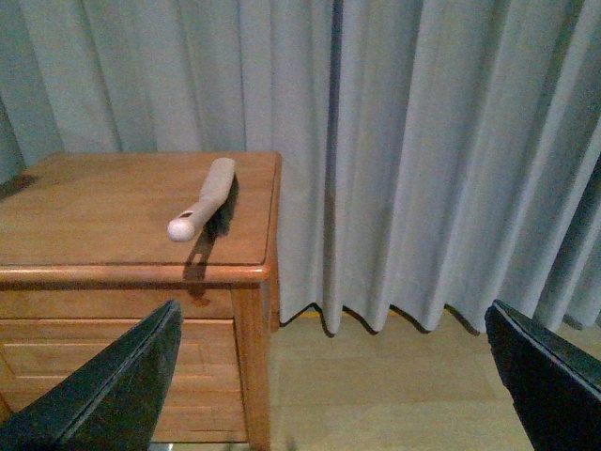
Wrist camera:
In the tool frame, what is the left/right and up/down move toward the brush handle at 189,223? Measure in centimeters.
11.4 centimeters to the left and 10.3 centimeters down.
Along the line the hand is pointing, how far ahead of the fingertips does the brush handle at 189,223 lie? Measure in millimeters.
235 millimeters.
